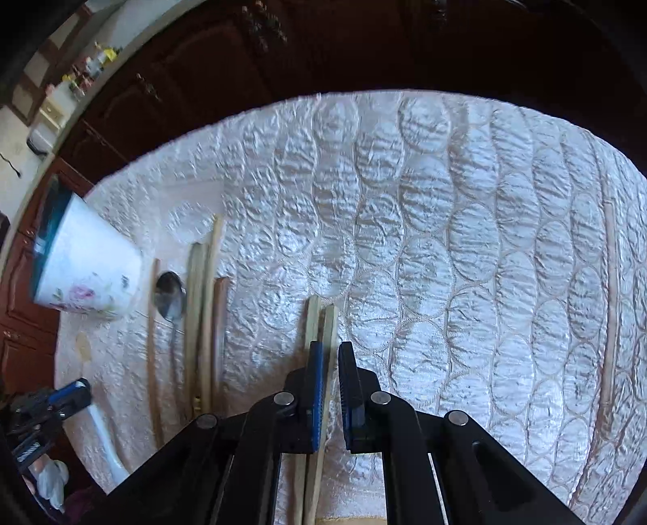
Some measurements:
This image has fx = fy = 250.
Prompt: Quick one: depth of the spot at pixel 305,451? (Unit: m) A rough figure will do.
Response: It's roughly 0.07 metres from the lens.

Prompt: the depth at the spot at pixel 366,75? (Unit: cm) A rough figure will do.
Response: About 48 centimetres.

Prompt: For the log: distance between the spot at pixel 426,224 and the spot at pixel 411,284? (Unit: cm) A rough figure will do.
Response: Best guess: 4 centimetres.

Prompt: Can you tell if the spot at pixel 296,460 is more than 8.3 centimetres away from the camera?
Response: Yes

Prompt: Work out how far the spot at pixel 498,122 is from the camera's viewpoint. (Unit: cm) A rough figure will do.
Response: 10 centimetres from the camera.

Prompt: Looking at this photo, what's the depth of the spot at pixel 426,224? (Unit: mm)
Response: Roughly 133 millimetres from the viewpoint.

